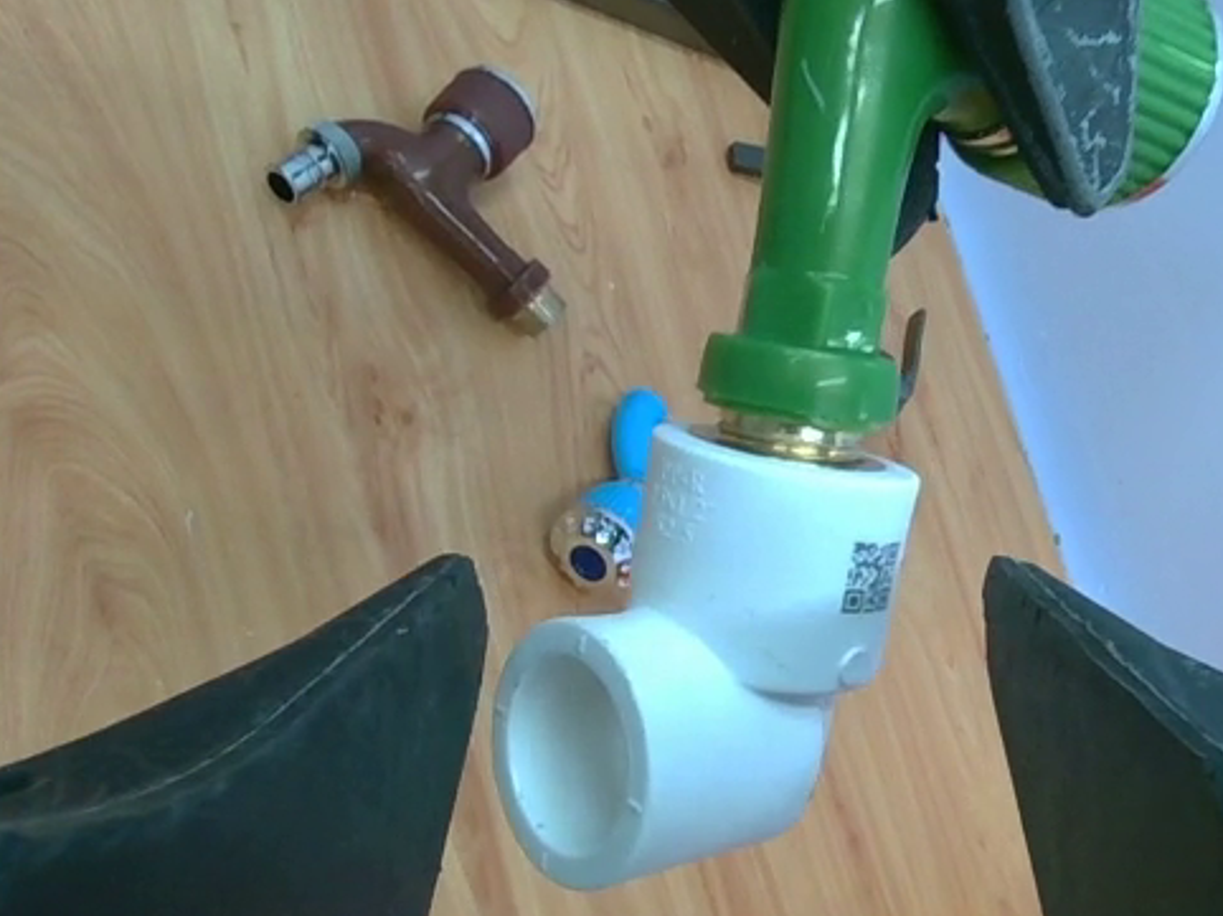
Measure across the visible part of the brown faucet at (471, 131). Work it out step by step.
True size ~ 7.0 cm
Edges: (419, 229), (502, 74)
Size in the image = sqrt((502 - 419)**2 + (229 - 74)**2) = 176 px
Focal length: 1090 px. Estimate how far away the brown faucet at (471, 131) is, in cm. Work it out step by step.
Distance from the camera = focal length * true size / size in the image = 1090 * 7.0 / 176 = 43.4 cm
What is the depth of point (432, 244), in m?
0.42
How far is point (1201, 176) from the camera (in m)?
0.63
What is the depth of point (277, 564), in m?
0.34
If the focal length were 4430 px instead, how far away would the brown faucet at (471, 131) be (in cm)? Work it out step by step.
Distance from the camera = focal length * true size / size in the image = 4430 * 7.0 / 176 = 176.2 cm
